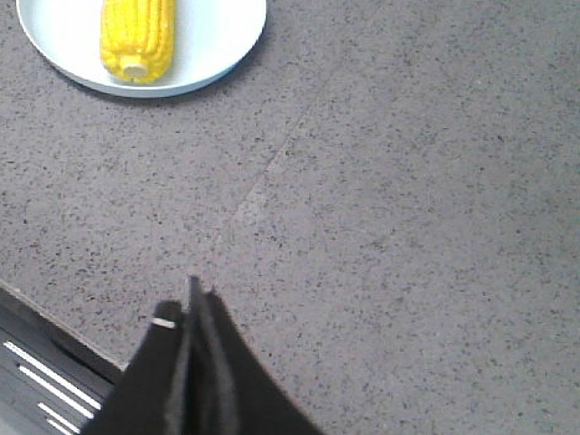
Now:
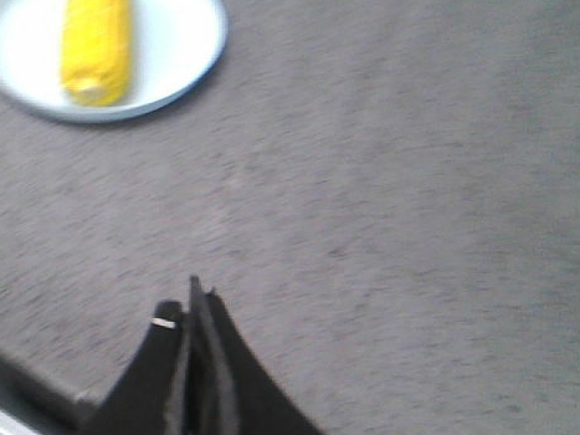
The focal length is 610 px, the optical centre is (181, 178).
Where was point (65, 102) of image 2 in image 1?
[108, 77]
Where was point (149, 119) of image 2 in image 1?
[192, 98]
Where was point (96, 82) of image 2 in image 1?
[138, 60]
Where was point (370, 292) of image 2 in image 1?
[409, 285]
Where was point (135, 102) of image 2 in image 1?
[178, 80]
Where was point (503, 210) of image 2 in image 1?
[547, 208]
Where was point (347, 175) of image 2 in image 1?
[389, 165]
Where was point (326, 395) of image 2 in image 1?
[361, 385]
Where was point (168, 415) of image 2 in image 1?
on the gripper
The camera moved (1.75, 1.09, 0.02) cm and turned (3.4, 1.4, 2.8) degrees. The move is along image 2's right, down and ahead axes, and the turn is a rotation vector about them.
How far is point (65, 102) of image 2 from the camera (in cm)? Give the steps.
In image 1: (108, 77)
Lens distortion: small
With the camera's turn undone = (108, 77) rotated by (-3.4, -1.4, -2.8) degrees = (90, 118)
Parallax in x = 90 − 65 = 25 px
Pixels from centre = 90 − 181 = -91 px
Depth = (focal length × move right − pixels from centre × move ahead) ÷ parallax = (610 × 1.75 − (-91) × 0.02) ÷ 25 = (1067.5 − (-1.82)) ÷ 25 = 1069.32 ÷ 25 = 42.8 cm
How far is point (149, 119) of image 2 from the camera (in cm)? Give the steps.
In image 1: (192, 98)
Lens distortion: small
With the camera's turn undone = (192, 98) rotated by (-3.4, -1.4, -2.8) degrees = (174, 134)
Parallax in x = 174 − 149 = 25 px
Pixels from centre = 174 − 181 = -7 px
Depth = (focal length × move right − pixels from centre × move ahead) ÷ parallax = (610 × 1.75 − (-7) × 0.02) ÷ 25 = (1067.5 − (-0.14)) ÷ 25 = 1067.64 ÷ 25 = 42.7 cm
